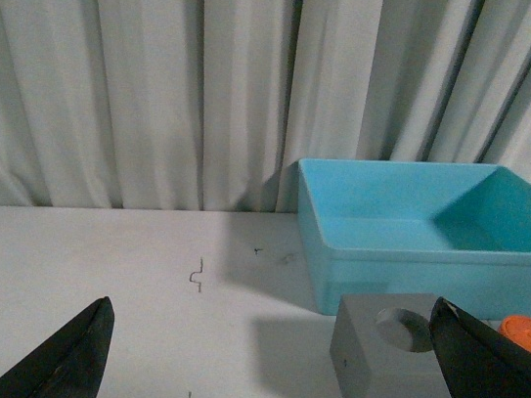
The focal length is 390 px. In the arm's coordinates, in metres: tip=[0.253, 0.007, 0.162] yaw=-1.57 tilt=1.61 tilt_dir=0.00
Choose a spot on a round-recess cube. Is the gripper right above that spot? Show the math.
Round-recess cube: pixel (395, 365)
Where the gripper would land: below the image
Offset right in the image ≈ 0.128 m
Offset up in the image ≈ 0.133 m
Image right, in the arm's axes = (cos(yaw), sin(yaw)) = (cos(-1.57), sin(-1.57)) = (0.001, -1.000)
Image up, in the arm's axes = (-sin(yaw), cos(yaw)) = (1.000, 0.001)
Move = offset right × image right + offset up × image up = 0.128 × (0.001, -1.000) + 0.133 × (1.000, 0.001) = (0.133, -0.128) m
Goal = tip + move = (0.253, 0.007) + (0.133, -0.128) = (0.386, -0.121) m
Length of the move = √(0.133² + (-0.128)²) = 0.185 m
Lined up (within 0.02 m)? 0.185 ≥ 0.02, so no
